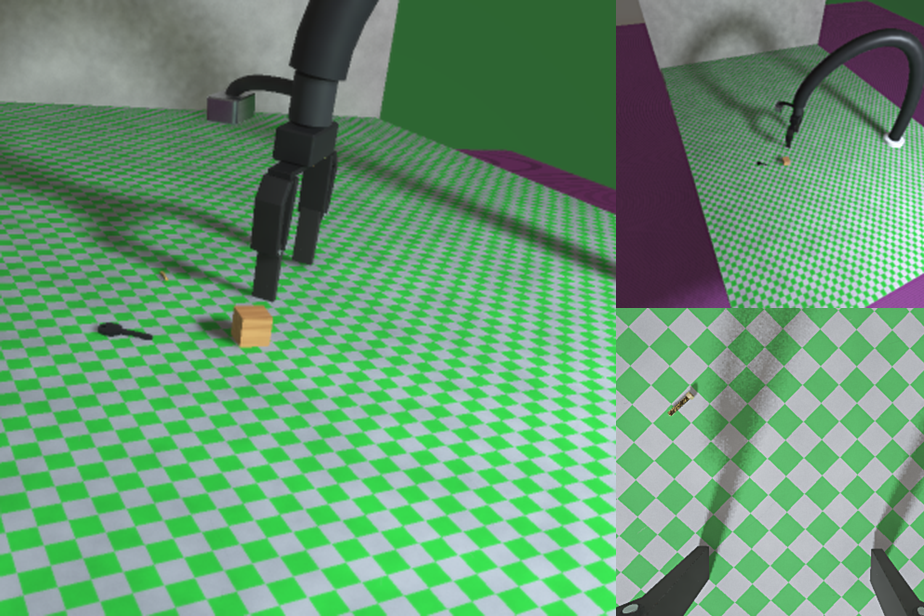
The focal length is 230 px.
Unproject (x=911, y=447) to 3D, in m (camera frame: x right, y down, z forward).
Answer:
(0.091, -0.009, 0.133)

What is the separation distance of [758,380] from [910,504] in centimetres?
12.5

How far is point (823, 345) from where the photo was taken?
0.446 ft

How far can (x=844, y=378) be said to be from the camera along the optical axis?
136 mm

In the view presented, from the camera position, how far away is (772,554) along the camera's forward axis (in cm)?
15.0

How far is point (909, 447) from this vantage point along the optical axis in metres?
0.133

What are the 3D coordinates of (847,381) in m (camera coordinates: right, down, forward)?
(0.049, -0.050, 0.136)

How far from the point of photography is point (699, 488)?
0.153 meters

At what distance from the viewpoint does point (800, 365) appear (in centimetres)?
13.9

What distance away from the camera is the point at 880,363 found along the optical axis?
0.132 metres

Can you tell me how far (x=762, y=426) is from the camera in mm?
145

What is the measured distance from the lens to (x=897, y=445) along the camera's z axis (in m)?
0.134

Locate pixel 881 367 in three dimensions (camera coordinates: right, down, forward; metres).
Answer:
(0.070, -0.060, 0.132)
